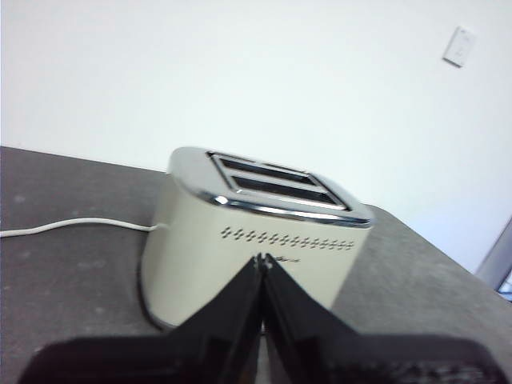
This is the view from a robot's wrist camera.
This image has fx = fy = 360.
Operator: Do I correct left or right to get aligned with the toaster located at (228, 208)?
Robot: left
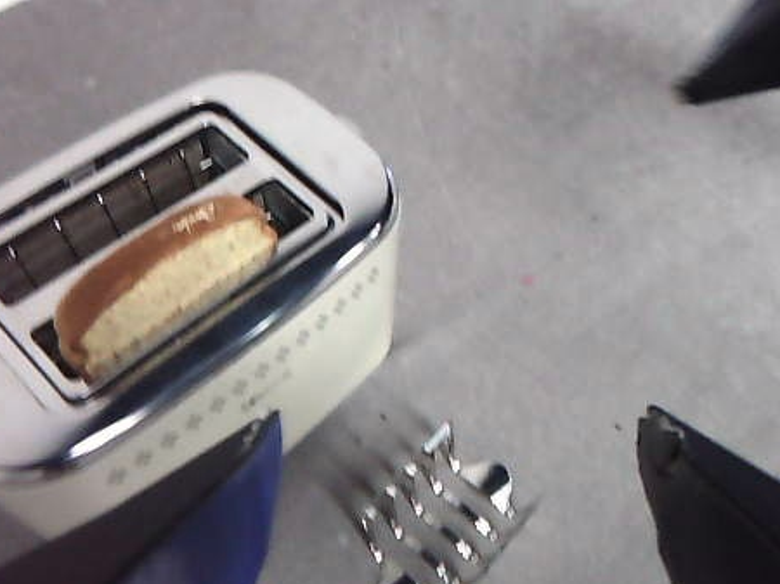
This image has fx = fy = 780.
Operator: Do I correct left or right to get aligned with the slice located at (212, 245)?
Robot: left
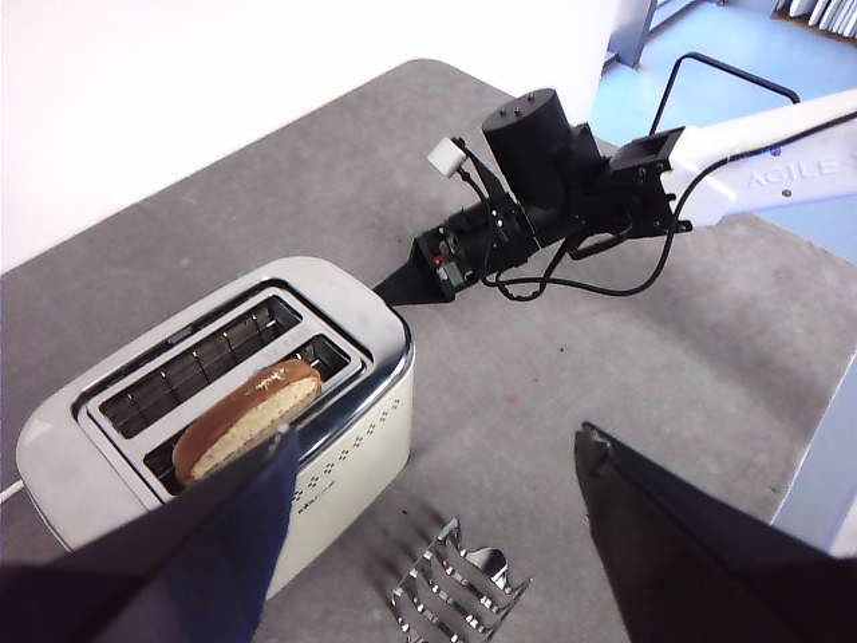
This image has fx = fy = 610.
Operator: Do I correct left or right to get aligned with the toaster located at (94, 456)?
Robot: left
